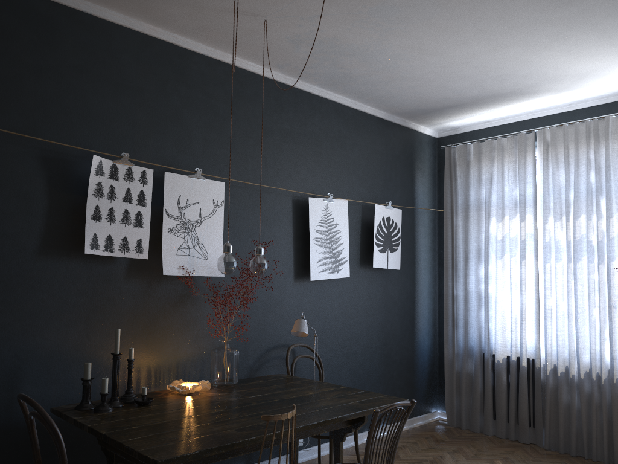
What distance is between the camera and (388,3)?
3.08m

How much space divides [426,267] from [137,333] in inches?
126

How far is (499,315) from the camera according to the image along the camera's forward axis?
16.2 ft

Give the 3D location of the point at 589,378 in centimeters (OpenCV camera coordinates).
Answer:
(229, 112, 437)

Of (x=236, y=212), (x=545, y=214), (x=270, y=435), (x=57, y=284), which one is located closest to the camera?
(x=270, y=435)

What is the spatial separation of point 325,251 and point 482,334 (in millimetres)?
1870

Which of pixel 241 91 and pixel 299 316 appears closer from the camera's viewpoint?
pixel 241 91

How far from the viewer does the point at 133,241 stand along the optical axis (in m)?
3.19

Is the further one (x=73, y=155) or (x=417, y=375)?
(x=417, y=375)

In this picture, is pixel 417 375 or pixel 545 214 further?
pixel 417 375

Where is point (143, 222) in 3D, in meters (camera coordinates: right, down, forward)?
(-1.00, -0.11, 3.24)

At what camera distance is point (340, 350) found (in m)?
4.55

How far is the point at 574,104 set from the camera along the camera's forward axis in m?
4.72

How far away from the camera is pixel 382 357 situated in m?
4.95

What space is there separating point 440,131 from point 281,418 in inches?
166

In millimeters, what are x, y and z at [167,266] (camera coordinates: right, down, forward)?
(-877, 158, 3316)

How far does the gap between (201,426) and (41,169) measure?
1.65 m

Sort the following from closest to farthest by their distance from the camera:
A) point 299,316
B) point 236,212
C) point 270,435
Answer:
point 270,435 < point 236,212 < point 299,316

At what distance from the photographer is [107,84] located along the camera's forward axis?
321 centimetres

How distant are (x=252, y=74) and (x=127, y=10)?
104 cm

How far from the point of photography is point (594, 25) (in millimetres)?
3299

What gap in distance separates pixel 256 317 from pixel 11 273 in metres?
1.67

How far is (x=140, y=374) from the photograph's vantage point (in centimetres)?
329
